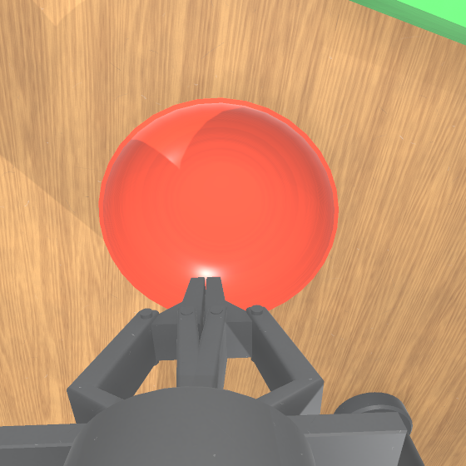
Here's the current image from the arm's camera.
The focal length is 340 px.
Query: Sighting down the gripper, is the bowl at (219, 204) within 2.4cm of that line? Reply YES or NO.
Result: YES
Query: Relative to my gripper, is the spot at (355, 5) on the left or the right?
Result: right
Query: How far must the arm move sideways so the gripper is aligned with the spot at (405, 115)? Roughly is fine.
Result: 15cm right
Query: Compute the displacement from the fingertips to the spot at (417, 296) in the end-effector frame. Roughly is fine.
Result: 20cm right, 11cm down, 15cm forward
Query: how far do the fingers have to go forward to get to the bowl
Roughly is fine.
Result: 15cm
Query: I'd like the distance from the camera to the spot at (355, 5). Roughly is fine.
Result: 24cm
